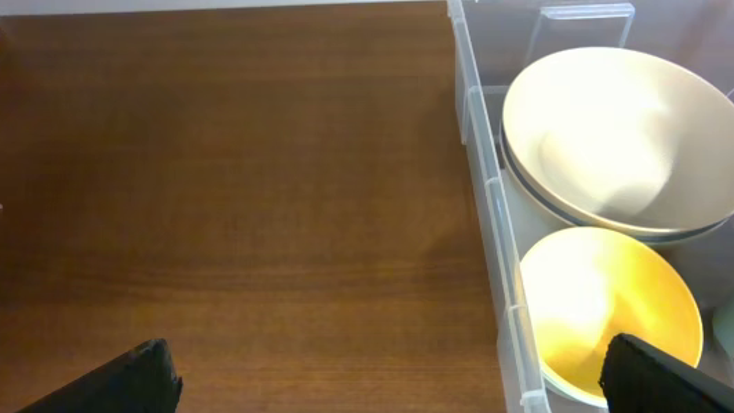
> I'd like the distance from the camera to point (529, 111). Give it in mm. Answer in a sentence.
In camera coordinates, point (529, 111) has a depth of 413 mm.
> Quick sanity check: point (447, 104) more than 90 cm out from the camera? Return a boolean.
False
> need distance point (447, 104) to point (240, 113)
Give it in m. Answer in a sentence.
The actual distance between point (447, 104) and point (240, 113) is close to 0.231 m.
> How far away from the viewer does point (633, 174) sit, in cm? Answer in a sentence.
Point (633, 174) appears at a camera distance of 39.5 cm.
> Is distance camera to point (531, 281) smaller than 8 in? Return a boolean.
False
